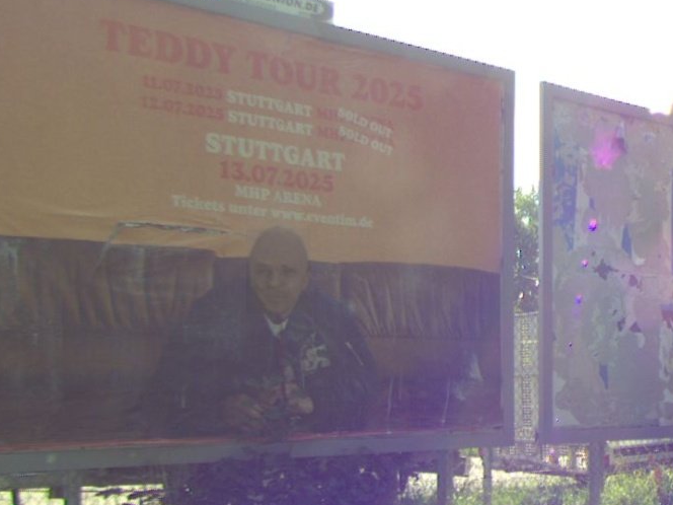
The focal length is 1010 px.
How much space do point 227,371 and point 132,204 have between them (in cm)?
109

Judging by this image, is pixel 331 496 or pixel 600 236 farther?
pixel 600 236

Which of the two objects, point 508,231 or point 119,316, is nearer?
point 119,316

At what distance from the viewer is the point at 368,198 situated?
7.05m

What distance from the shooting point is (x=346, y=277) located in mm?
6920

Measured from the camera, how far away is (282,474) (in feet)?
21.4

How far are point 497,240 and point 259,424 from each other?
237 cm

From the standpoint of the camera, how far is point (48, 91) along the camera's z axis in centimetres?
617

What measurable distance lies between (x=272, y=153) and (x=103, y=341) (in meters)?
1.55

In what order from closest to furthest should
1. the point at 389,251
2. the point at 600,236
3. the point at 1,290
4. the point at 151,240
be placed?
the point at 1,290
the point at 151,240
the point at 389,251
the point at 600,236

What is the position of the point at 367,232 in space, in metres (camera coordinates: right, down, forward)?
(0.22, -0.13, 7.05)

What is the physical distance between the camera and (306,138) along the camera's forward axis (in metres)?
6.87

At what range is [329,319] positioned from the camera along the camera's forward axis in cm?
678

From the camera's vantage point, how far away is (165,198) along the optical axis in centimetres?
641

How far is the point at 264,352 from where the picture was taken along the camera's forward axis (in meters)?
6.58

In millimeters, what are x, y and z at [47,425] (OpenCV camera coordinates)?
(-1553, 928, 5942)

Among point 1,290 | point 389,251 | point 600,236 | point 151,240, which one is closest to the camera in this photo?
point 1,290

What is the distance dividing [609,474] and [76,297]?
14.0 ft

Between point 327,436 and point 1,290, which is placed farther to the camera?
point 327,436

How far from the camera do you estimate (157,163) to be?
21.1 feet

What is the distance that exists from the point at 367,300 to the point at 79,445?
2.02 metres

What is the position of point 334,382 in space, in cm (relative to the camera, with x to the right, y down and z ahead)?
(-1, 82, 675)

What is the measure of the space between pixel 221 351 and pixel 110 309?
2.21ft
